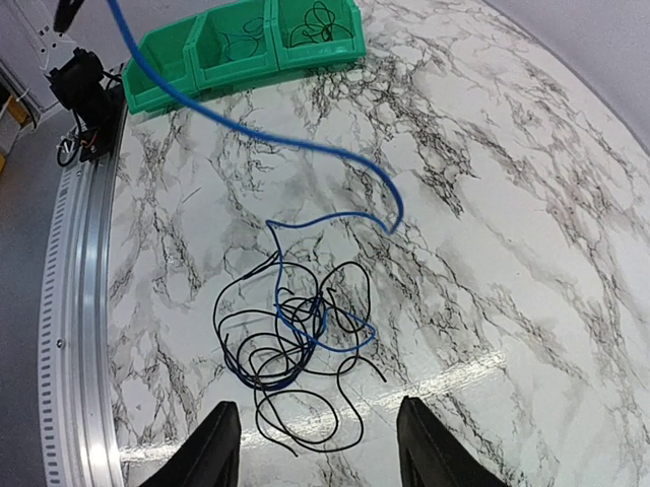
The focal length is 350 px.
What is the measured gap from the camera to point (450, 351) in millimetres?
263

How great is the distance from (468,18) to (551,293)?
1.650 ft

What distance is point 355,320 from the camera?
29.0 centimetres

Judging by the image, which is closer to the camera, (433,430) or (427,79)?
(433,430)

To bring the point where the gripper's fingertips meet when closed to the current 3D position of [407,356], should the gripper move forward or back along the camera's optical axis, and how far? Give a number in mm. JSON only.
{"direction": "forward", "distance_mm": 174}

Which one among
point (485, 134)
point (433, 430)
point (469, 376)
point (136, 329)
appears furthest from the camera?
point (485, 134)

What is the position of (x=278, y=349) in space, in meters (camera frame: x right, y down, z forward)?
(-0.032, 0.092, 0.288)

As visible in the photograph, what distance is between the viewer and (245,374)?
11.09 inches

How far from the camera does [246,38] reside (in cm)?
53.4

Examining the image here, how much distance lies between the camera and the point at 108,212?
1.333ft

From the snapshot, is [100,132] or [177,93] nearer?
[177,93]

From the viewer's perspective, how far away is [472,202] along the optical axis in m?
0.324

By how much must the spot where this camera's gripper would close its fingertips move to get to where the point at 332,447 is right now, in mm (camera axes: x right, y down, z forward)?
(11, 110, 148)

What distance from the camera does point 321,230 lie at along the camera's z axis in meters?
0.337

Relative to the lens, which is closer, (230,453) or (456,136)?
(230,453)

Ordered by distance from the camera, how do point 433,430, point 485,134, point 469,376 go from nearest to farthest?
point 433,430 → point 469,376 → point 485,134

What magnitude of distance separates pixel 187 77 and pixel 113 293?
31.1 centimetres

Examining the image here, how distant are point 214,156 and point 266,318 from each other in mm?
220

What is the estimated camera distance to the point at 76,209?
16.75 inches

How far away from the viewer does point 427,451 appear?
0.069 metres

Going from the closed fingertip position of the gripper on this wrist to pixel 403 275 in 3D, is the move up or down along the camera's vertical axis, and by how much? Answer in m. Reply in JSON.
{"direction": "up", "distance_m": 0.022}

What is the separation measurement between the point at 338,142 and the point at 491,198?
0.585ft

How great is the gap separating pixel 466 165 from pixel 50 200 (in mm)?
602

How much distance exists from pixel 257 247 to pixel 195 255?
6.8cm

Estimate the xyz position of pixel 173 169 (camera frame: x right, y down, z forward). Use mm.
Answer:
(-184, -91, 417)

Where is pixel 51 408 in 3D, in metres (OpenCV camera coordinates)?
(-0.304, 0.191, 0.288)

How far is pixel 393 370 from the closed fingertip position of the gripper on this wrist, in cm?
18.9
